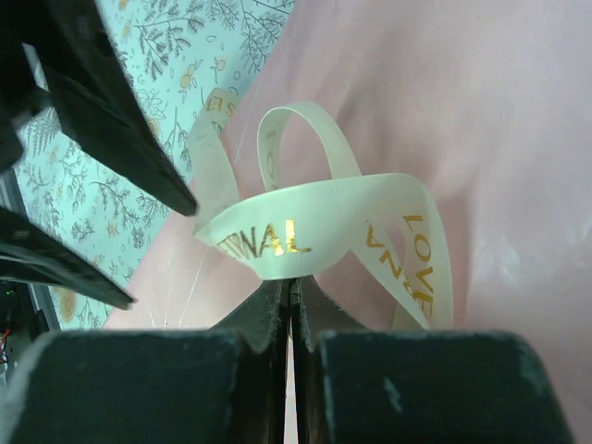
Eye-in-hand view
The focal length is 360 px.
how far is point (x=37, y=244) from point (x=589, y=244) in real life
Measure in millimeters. Approx. 181 mm.
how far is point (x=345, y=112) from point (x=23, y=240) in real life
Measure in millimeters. Approx. 138 mm.
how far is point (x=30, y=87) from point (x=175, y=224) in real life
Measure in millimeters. Approx. 95 mm.
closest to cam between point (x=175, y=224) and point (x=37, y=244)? Point (x=37, y=244).
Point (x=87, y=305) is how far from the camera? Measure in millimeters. Approx. 352 mm.
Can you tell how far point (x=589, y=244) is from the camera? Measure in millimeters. Approx. 116 mm.
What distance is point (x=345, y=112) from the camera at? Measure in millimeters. Approx. 172 mm.
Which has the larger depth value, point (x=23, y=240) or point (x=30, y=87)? Point (x=30, y=87).
